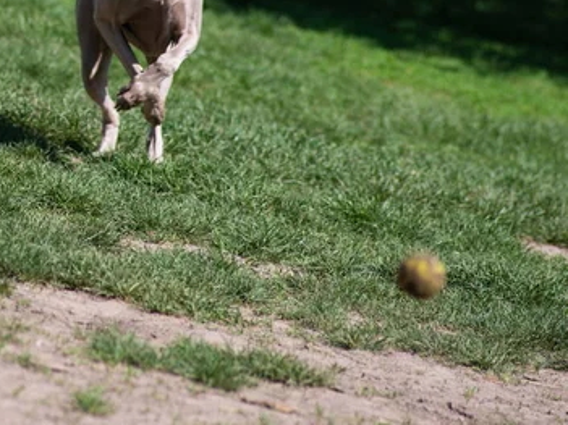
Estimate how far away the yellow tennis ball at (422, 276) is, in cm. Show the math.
Edges: (396, 276), (447, 276)
Actual span ≈ 23.7 cm
Span in the image = 447 - 396 = 51 px
Focal length ≈ 2910 px
Distance = focal length × actual span / span in the image = 2910 × 23.7 / 51 = 1352.3 cm
